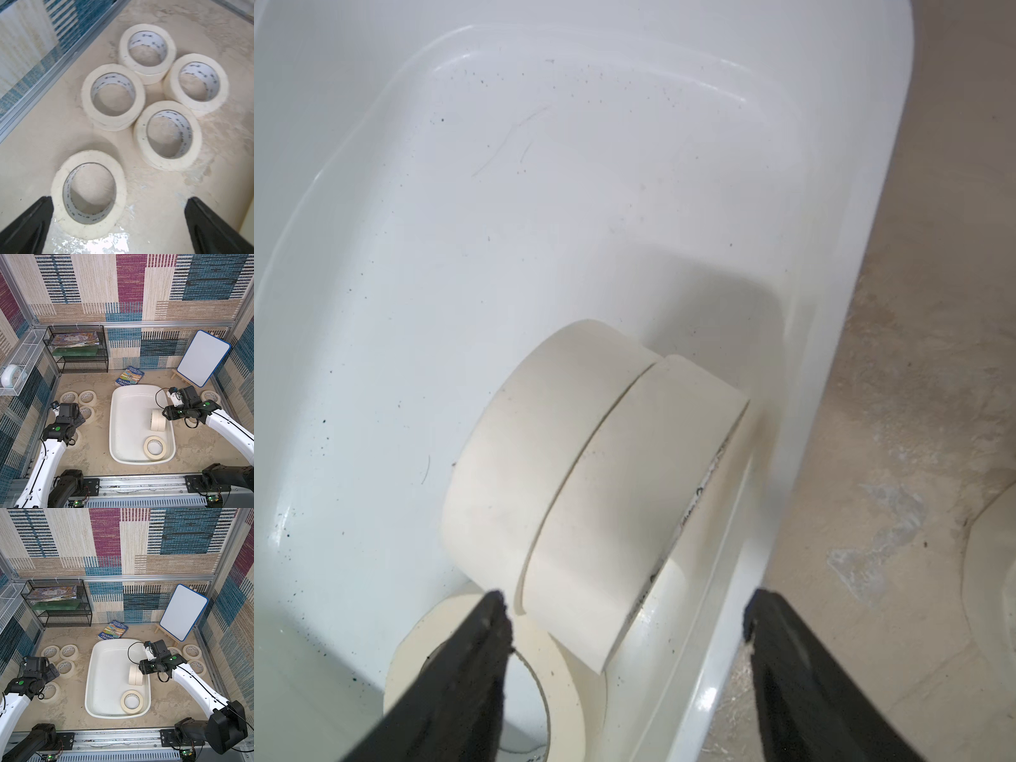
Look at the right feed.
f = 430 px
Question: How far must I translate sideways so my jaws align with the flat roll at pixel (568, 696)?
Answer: Probably 0.032 m left.

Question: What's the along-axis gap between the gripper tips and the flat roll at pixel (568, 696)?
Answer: 0.060 m forward.

